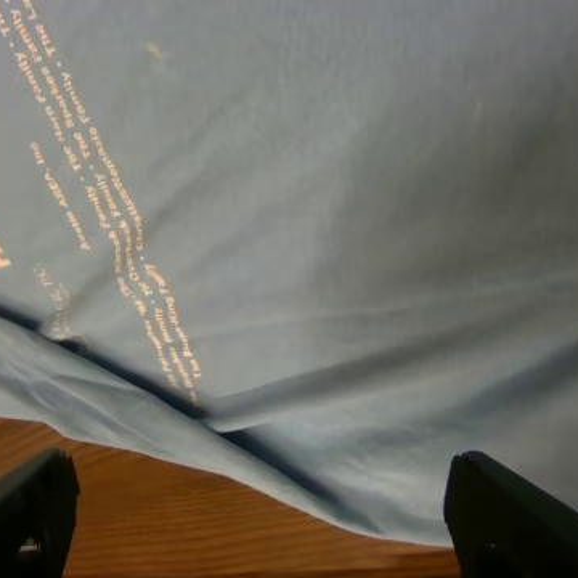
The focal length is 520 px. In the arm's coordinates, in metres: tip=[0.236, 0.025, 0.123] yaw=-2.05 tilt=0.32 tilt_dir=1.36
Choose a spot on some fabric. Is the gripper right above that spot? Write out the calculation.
Fabric: at (313, 243)
Going straight down, the gripper lands at: (366, 217)
Error right in the picture ≈ -0.020 m
Error up in the picture ≈ -0.015 m
Picture right, in the arm's axes = (cos(yaw), sin(yaw)) = (cos(-2.05), sin(-2.05)) = (-0.461, -0.887)
Picture up, in the arm's axes = (-sin(yaw), cos(yaw)) = (0.887, -0.461)
Move = error right × picture right + error up × picture up = -0.020 × (-0.461, -0.887) + (-0.015) × (0.887, -0.461) = (-0.004, 0.025) m
Target = tip + move = (0.236, 0.025) + (-0.004, 0.025) = (0.232, 0.050) m
Length of the move = √((-0.004)² + 0.025²) = 0.025 m
Lined up (within 0.02 m)? 0.025 ≥ 0.02, so no
